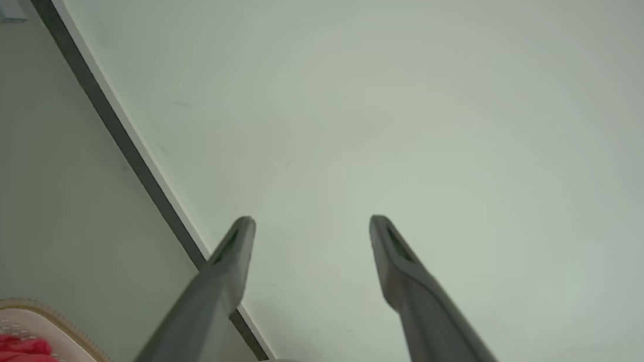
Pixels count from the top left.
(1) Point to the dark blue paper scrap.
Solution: Dark blue paper scrap not found.
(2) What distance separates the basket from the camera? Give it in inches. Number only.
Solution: 11.6
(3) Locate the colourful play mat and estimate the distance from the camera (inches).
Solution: Not in this picture.
